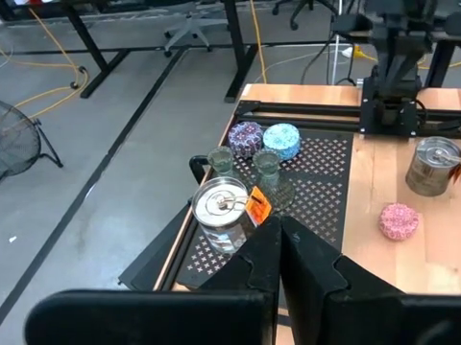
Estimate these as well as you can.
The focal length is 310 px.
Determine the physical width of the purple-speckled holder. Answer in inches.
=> 2.3
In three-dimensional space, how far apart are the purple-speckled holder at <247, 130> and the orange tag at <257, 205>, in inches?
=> 7.4
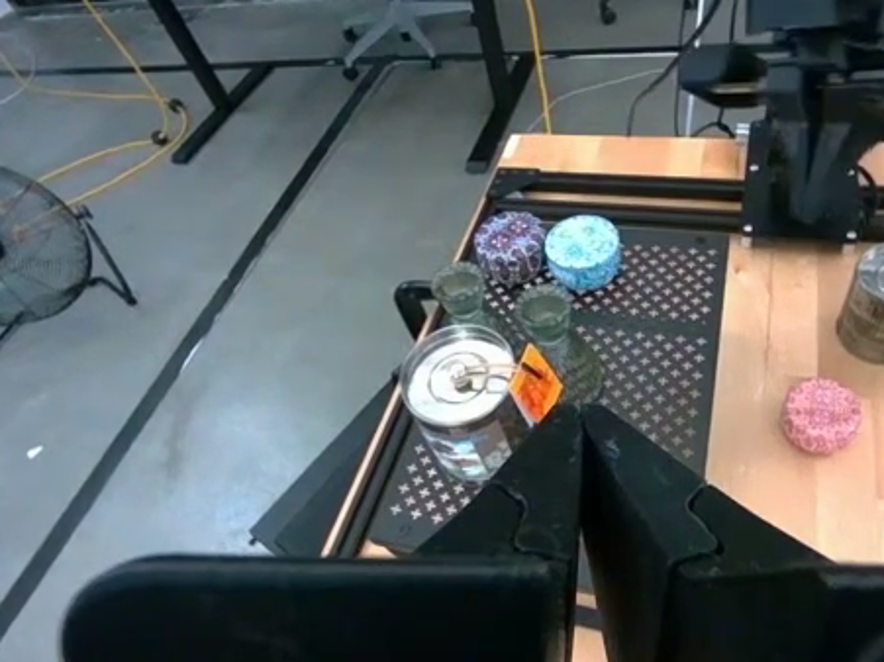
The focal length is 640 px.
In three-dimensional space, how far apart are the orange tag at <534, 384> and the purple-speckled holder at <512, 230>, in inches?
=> 7.4
